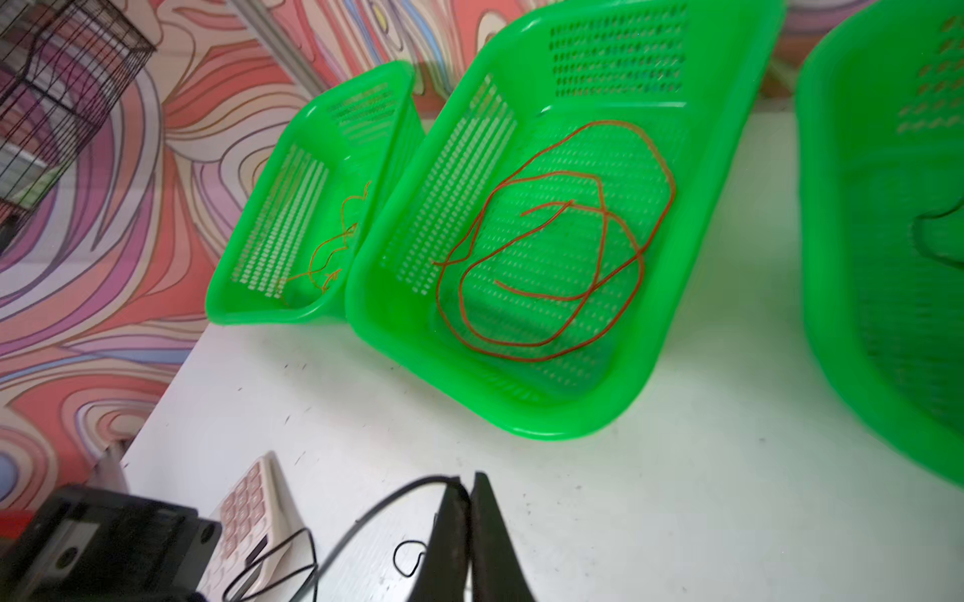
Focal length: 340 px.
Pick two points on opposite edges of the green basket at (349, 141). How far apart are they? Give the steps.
Actual size ~ 37.3 cm
Opposite edges: (266, 322), (382, 65)
Apparent size = sqrt((382 - 266)**2 + (322 - 65)**2) = 282 px
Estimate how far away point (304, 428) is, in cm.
41.0
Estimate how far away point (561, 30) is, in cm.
36.4
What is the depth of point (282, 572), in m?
0.344
